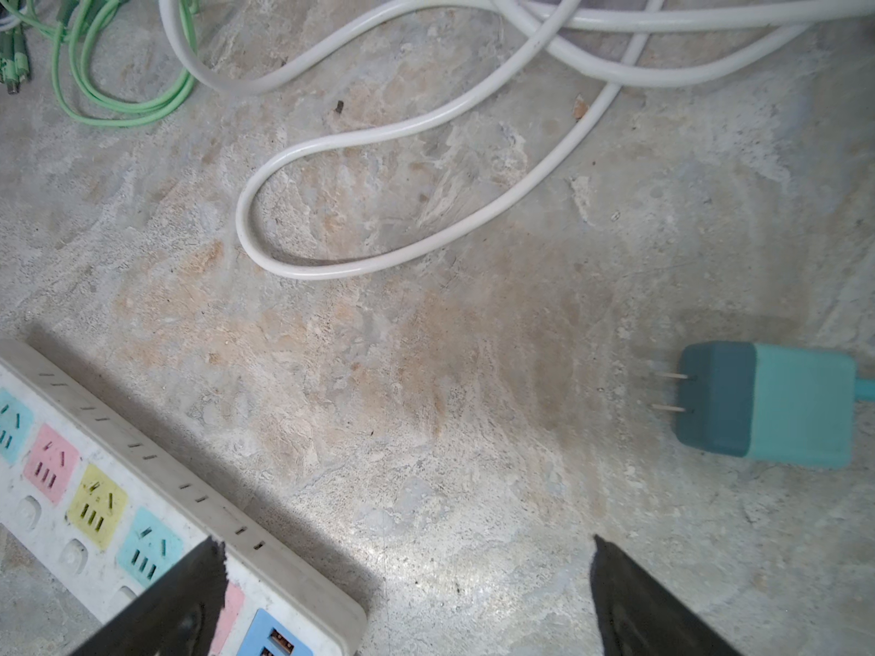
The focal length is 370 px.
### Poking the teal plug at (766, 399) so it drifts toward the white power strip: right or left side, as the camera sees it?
right

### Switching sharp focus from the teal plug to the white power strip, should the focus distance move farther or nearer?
farther

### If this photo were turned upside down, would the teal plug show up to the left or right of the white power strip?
left

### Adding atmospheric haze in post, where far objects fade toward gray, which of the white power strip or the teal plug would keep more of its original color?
the teal plug

